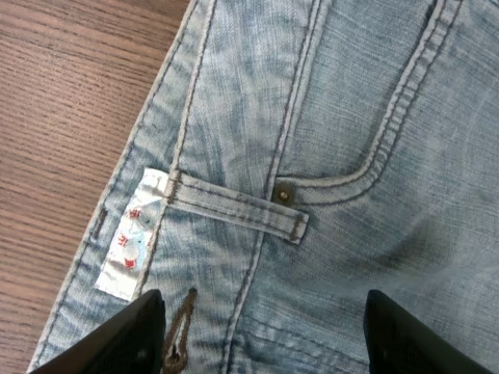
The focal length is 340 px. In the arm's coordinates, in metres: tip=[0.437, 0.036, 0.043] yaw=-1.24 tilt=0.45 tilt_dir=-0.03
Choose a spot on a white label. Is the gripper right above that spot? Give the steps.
White label: pixel (129, 249)
Where the gripper would land: (246, 262)
Gap right in the image ≈ -0.048 m
Gap up in the image ≈ 0.006 m
Image right, in the arm's axes = (cos(yaw), sin(yaw)) = (cos(-1.24), sin(-1.24)) = (0.325, -0.946)
Image up, in the arm's axes = (-sin(yaw), cos(yaw)) = (0.946, 0.325)
Move = gap right * image right + gap up * image up = -0.048 * (0.325, -0.946) + 0.006 * (0.946, 0.325) = (-0.010, 0.047) m
Target = tip + move = (0.437, 0.036) + (-0.010, 0.047) = (0.427, 0.083) m
Length of the move = sqrt((-0.010)^2 + 0.047^2) = 0.048 m
Lined up (within 0.02 m)? 0.048 >= 0.02, so no
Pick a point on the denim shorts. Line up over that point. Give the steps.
Denim shorts: pixel (367, 131)
Where the gripper would land: (246, 262)
Gap right in the image ≈ 0.056 m
Gap up in the image ≈ 0.057 m
Image right, in the arm's axes = (cos(yaw), sin(yaw)) = (cos(-1.24), sin(-1.24)) = (0.325, -0.946)
Image up, in the arm's axes = (-sin(yaw), cos(yaw)) = (0.946, 0.325)
Move = gap right * image right + gap up * image up = 0.056 * (0.325, -0.946) + 0.057 * (0.946, 0.325) = (0.072, -0.034) m
Target = tip + move = (0.437, 0.036) + (0.072, -0.034) = (0.509, 0.002) m
Length of the move = sqrt(0.072^2 + (-0.034)^2) = 0.080 m
Lined up before the move (within 0.02 m)? 0.080 >= 0.02, so no
